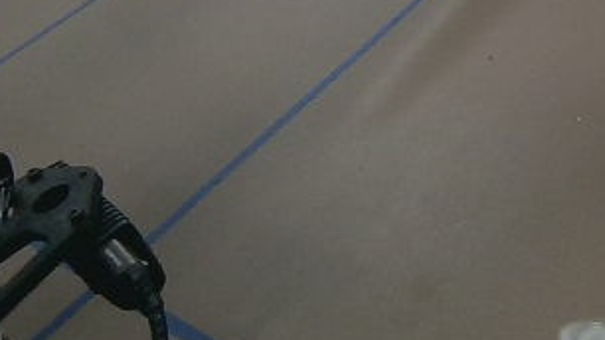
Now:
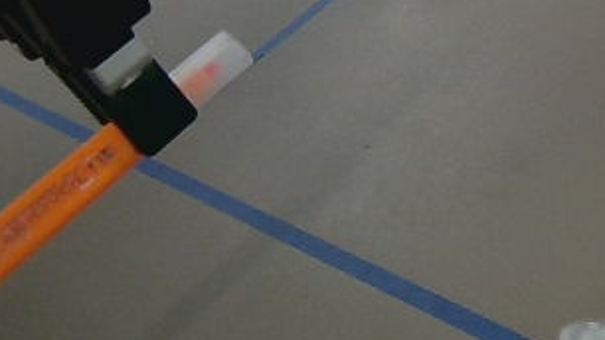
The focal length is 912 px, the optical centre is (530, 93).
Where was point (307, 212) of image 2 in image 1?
[245, 337]
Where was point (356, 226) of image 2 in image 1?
out of view
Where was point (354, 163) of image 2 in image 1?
[288, 289]
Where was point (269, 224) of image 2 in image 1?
out of view
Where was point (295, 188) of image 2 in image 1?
[237, 314]
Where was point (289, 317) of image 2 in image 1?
out of view
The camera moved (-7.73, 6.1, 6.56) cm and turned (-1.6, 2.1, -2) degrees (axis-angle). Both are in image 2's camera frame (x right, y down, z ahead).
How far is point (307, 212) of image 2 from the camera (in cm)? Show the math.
Match in image 1: (245, 337)
Lens distortion: small
Without the rotation = (245, 337) rotated by (1.6, -2.1, 2) degrees = (202, 302)
Shift in x = 202 − 307 = -105 px
Pixels from centre = 202 − 530 = -328 px
Depth = (focal length × move right − pixels from centre × move ahead) / shift = (912 × (-7.73) − (-328) × 6.56) / (-105) = (-7049.76 − (-2151.68)) / (-105) = -4898.08 / (-105) = 46.6 cm
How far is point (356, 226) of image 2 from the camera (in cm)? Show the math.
Match in image 1: out of view, so can't triangulate
Depth by eye ≈ 45.4 cm
